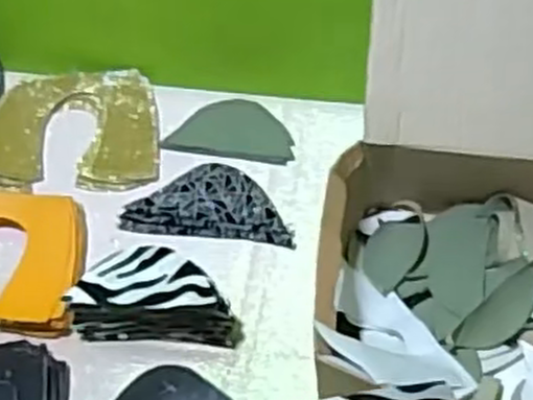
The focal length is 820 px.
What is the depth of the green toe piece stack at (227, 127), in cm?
76.4
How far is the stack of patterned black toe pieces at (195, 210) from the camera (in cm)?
71.6
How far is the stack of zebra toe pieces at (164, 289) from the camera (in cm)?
63.2
